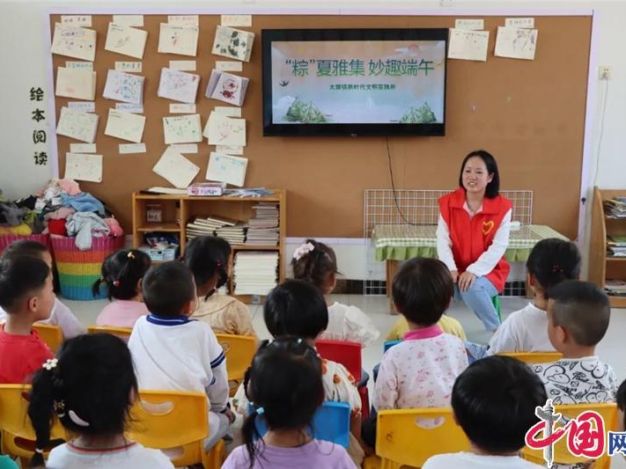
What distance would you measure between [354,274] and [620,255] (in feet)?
5.99

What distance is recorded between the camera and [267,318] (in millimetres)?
1750

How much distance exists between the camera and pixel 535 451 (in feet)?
4.88

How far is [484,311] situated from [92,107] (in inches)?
123

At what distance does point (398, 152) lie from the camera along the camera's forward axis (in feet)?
14.9

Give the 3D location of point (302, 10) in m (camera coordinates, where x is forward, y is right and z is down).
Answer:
(4.39, -0.07, -1.57)

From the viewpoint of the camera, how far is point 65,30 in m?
4.51

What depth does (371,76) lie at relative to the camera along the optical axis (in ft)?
14.4

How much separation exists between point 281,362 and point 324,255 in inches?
43.0

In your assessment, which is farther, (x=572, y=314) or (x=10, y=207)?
(x=10, y=207)

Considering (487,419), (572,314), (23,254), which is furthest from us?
(23,254)

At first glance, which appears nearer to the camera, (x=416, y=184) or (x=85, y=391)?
(x=85, y=391)

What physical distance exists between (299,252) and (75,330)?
0.89 m

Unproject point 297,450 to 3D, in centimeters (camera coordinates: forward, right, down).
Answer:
(124, -3, 43)

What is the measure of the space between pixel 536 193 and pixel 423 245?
3.46 ft

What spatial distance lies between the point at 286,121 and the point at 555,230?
208 centimetres

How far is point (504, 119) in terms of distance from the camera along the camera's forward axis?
4460 mm

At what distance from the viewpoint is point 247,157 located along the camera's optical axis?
4.59 metres

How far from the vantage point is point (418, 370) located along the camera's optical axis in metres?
1.70

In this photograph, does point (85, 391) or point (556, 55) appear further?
point (556, 55)

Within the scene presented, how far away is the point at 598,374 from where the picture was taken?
1666mm

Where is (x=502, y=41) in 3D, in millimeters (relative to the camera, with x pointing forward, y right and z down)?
(4362, 1308, -1332)

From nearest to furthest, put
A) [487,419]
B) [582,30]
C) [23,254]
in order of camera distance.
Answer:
[487,419] < [23,254] < [582,30]
